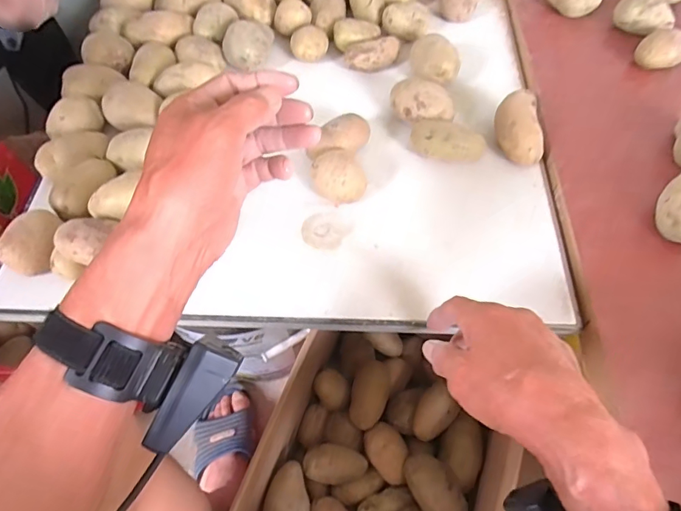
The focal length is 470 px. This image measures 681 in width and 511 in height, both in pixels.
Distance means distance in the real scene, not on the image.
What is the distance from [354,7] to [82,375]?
604mm

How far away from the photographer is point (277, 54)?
2.187 feet

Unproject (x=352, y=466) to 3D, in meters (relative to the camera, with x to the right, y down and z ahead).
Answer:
(0.017, 0.287, 0.636)

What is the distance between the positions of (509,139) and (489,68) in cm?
16.4

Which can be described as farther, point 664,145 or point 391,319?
point 664,145

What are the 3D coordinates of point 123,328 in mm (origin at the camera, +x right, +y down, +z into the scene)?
(-118, 40, 256)

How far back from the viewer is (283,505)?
0.593 m

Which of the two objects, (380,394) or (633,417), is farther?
(380,394)

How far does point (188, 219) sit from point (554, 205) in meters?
0.407

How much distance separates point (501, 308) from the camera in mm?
325

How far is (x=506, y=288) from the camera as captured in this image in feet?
1.553

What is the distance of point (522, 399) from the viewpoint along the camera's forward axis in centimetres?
26.7

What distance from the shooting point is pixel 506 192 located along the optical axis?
20.92 inches

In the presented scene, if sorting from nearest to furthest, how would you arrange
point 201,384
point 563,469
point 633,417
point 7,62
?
point 563,469, point 201,384, point 633,417, point 7,62

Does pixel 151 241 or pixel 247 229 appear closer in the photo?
pixel 151 241

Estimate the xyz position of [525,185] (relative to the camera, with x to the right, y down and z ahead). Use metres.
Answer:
(0.210, -0.079, 0.533)

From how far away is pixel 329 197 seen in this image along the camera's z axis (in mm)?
502

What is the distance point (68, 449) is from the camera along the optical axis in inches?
9.57

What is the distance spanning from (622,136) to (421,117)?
23.8 centimetres

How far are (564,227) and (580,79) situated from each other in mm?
232

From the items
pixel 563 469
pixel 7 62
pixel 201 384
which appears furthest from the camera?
pixel 7 62

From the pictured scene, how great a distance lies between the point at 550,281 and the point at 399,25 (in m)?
0.396

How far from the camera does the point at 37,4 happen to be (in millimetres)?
527
